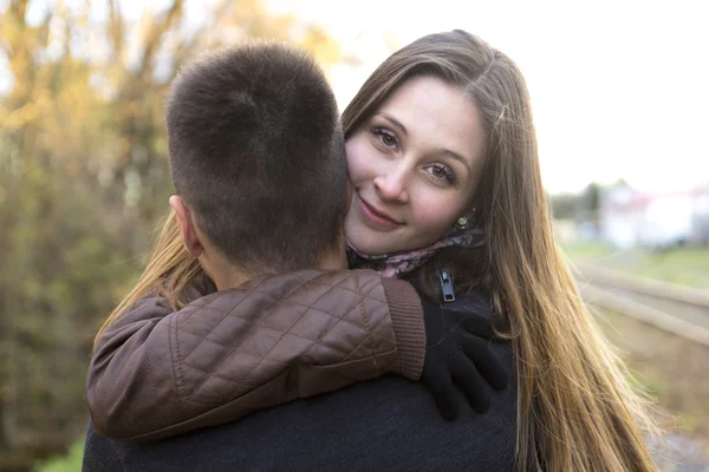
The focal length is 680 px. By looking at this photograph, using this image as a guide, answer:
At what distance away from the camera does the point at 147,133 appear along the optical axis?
8.88 metres

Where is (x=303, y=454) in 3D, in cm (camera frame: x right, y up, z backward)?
(-11, -49, -151)

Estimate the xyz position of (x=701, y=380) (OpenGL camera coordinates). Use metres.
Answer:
(4.48, -1.87, -8.75)

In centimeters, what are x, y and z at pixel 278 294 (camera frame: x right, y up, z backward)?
(-17, -13, -150)

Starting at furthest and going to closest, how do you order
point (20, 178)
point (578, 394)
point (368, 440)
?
point (20, 178), point (578, 394), point (368, 440)

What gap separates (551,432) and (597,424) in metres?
0.20

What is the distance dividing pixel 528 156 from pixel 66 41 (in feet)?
21.9

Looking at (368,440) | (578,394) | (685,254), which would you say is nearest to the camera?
(368,440)

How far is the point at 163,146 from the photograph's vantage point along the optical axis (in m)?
7.92

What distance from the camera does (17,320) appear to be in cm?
759

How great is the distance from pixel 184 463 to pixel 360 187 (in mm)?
902

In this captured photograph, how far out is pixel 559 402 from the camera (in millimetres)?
1869

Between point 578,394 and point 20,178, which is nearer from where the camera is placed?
point 578,394

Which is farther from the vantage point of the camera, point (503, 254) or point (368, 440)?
point (503, 254)

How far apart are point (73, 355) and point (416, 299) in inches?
302

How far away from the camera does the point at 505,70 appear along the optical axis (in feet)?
7.09

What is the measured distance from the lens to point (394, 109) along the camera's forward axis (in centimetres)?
205

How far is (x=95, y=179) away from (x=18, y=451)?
10.7 feet

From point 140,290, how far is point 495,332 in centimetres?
105

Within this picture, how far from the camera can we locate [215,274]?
1.65 meters

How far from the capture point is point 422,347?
1.55 metres

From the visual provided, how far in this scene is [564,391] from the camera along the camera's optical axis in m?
1.90

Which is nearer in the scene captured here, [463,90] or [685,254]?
[463,90]
